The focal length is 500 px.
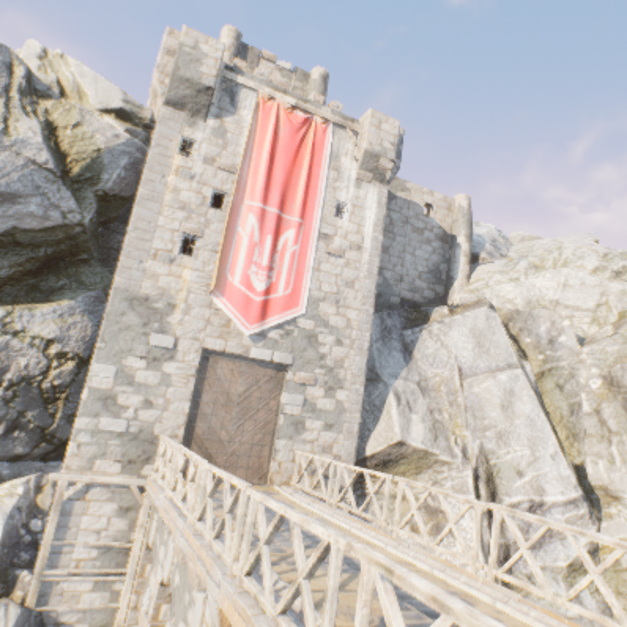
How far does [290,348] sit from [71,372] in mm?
6881

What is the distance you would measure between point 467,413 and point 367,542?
34.4 ft

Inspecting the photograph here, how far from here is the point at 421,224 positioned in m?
24.6

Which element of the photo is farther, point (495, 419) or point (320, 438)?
point (495, 419)

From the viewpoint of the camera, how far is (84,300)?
672 inches

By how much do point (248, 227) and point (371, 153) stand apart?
6.11 m

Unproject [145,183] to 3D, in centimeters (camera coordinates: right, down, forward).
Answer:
(-537, -426, 1661)

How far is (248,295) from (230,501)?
400 inches

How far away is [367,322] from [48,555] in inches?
466

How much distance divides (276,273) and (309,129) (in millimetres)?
5946

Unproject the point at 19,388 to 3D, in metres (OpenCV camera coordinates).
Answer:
(-8.55, 2.13, 15.81)

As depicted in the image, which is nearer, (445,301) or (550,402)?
(550,402)

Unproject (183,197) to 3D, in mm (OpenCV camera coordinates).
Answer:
(-4279, -3917, 17056)

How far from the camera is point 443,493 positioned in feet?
32.0

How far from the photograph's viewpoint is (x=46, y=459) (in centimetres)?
1723

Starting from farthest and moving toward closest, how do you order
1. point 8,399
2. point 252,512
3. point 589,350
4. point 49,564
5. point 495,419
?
point 589,350, point 495,419, point 8,399, point 49,564, point 252,512

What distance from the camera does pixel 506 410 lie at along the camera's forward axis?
19.7 m

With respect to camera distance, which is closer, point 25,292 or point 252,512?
point 252,512

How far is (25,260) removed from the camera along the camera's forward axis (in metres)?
16.5

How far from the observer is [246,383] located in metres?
17.3

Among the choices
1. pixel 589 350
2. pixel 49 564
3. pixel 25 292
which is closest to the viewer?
pixel 49 564

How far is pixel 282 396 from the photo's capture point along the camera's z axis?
17.6m

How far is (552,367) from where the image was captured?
21.3 meters
